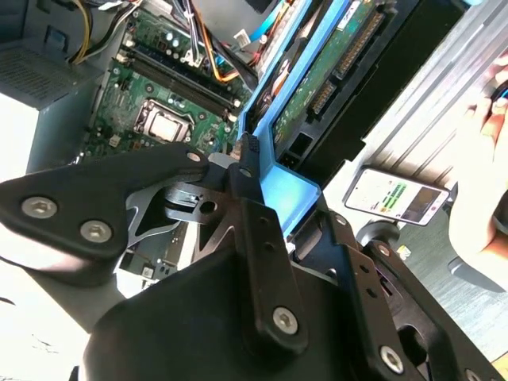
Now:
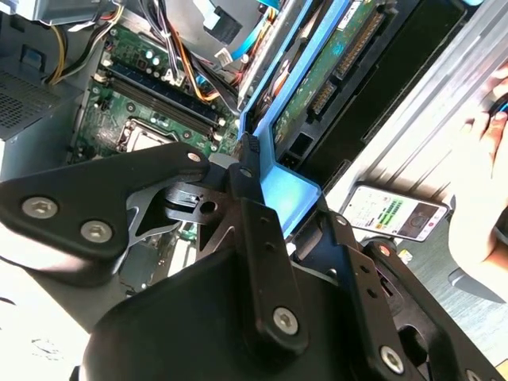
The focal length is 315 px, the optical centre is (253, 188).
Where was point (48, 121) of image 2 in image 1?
[73, 97]
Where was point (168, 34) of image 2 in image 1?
[191, 14]
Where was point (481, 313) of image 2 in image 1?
[477, 310]
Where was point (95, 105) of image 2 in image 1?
[115, 86]
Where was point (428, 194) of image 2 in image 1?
[431, 179]
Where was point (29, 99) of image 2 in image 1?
[56, 76]
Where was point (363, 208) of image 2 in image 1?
[368, 191]
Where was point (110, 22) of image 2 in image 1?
[134, 4]
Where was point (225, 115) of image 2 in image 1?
[239, 97]
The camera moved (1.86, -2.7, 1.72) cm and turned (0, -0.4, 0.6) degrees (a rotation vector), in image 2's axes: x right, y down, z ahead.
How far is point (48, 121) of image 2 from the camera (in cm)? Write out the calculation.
In image 1: (73, 97)
Lens distortion: small
Corrected for the turn = (73, 97) rotated by (0, 0.4, -0.6) degrees = (75, 99)
Shift in x = 75 - 48 = 27 px
Pixels from centre = 75 - 253 = -178 px
Depth = (focal length * move right - pixels from centre * move ahead) / shift = (315 * 1.86 - (-178) * 1.72) / 27 = (585.9 - (-306.16)) / 27 = 892.06 / 27 = 33.0 cm
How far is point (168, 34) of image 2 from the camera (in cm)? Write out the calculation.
In image 1: (191, 14)
Lens distortion: small
Corrected for the turn = (191, 14) rotated by (0, 0.4, -0.6) degrees = (191, 15)
Shift in x = 191 - 168 = 23 px
Pixels from centre = 191 - 253 = -62 px
Depth = (focal length * move right - pixels from centre * move ahead) / shift = (315 * 1.86 - (-62) * 1.72) / 23 = (585.9 - (-106.64)) / 23 = 692.54 / 23 = 30.1 cm
